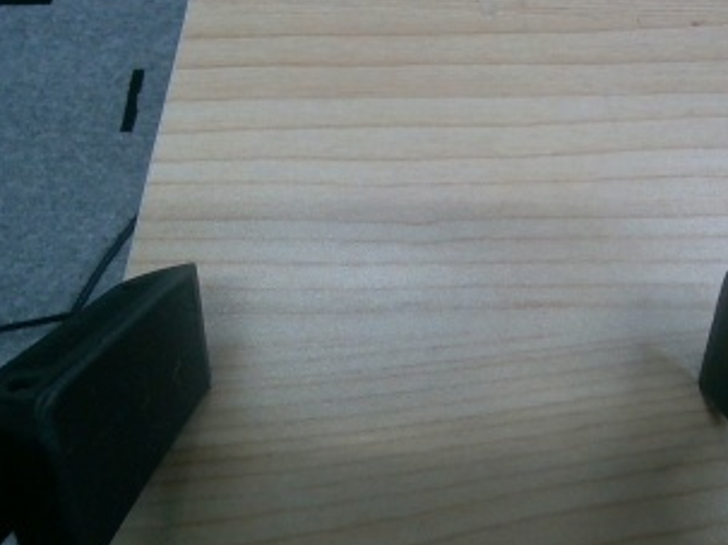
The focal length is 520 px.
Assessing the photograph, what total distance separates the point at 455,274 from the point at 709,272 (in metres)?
0.053

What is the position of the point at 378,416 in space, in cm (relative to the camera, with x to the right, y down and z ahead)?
(0.3, 2.6, 9.5)

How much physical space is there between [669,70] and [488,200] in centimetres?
6.1

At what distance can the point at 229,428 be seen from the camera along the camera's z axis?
0.096m

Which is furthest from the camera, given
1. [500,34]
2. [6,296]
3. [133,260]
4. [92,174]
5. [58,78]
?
[58,78]

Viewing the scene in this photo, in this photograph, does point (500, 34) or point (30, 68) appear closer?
point (500, 34)

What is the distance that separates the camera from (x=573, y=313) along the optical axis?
10.0 centimetres

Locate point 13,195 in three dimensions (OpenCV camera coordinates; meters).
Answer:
(-0.553, -0.122, 0.861)

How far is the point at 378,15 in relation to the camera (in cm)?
13.7

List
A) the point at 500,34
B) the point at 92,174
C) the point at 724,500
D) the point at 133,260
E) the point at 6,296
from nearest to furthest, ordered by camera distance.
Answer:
the point at 724,500
the point at 133,260
the point at 500,34
the point at 6,296
the point at 92,174

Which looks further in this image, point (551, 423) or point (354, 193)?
point (354, 193)

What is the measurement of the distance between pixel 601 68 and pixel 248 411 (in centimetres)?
11.5

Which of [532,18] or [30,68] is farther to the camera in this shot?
[30,68]

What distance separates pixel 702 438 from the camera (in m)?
0.089

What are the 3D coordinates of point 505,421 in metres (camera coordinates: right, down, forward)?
(0.026, 0.027, 0.093)

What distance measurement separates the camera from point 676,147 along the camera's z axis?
0.114 m

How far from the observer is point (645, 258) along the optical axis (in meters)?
0.104

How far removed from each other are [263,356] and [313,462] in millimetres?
22

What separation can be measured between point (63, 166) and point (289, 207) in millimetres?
909

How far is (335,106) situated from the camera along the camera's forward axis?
0.125m

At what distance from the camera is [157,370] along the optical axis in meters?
0.072

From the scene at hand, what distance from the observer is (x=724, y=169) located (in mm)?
111

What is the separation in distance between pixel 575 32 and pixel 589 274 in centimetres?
6.9
